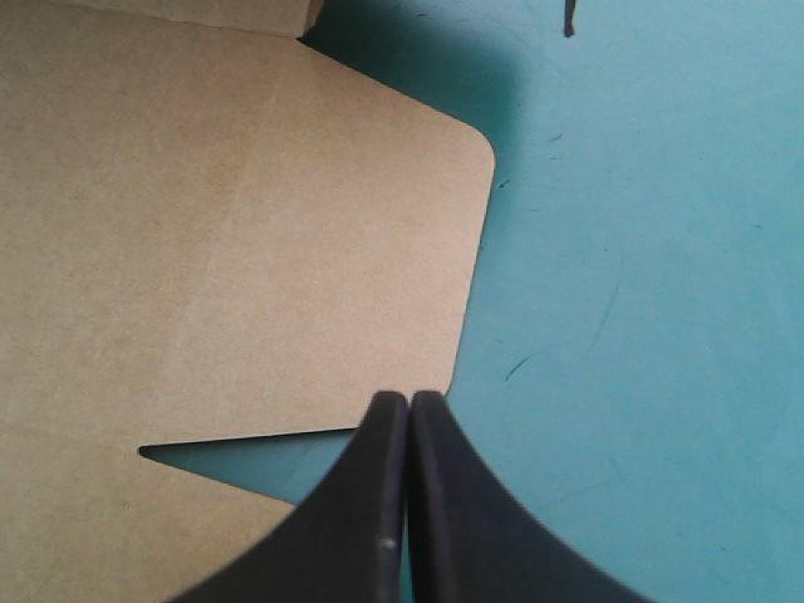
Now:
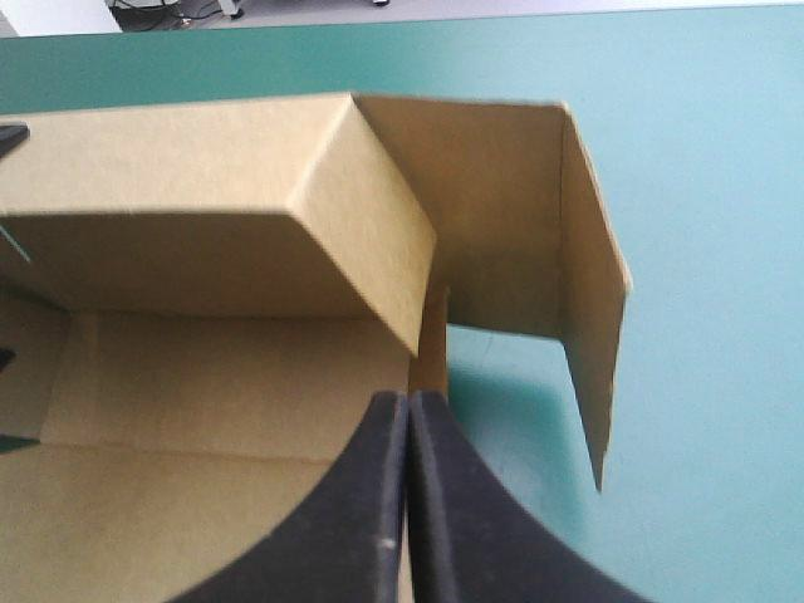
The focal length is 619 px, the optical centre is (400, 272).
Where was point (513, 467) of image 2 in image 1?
[494, 43]
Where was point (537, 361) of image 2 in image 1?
out of view
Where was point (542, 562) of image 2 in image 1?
on the gripper
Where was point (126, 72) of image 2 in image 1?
out of view
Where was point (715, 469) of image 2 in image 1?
[756, 58]
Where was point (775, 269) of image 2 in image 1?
out of view
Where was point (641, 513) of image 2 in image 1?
[657, 97]
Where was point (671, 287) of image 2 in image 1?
out of view
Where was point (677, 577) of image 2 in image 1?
[697, 164]
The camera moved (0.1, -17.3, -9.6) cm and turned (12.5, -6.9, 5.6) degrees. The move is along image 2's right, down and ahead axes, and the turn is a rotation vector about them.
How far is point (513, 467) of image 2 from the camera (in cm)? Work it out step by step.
Match in image 1: (494, 43)
Lens distortion: small
Corrected for the turn = (494, 43) rotated by (-12.5, 6.9, -5.6) degrees = (549, 172)
Disparity in y = 172 - 467 = -295 px
Pixels from centre = 172 - 272 = -100 px
Depth = (focal length × move down - pixels from centre × move ahead) / disparity = (619 × (-17.3) - (-100) × (-9.6)) / (-295) = (-10708.7 - 960) / (-295) = -11668.7 / (-295) = 39.6 cm
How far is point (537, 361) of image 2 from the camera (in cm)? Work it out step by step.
Match in image 1: out of view, so can't triangulate
Estimated depth ≈ 44.0 cm
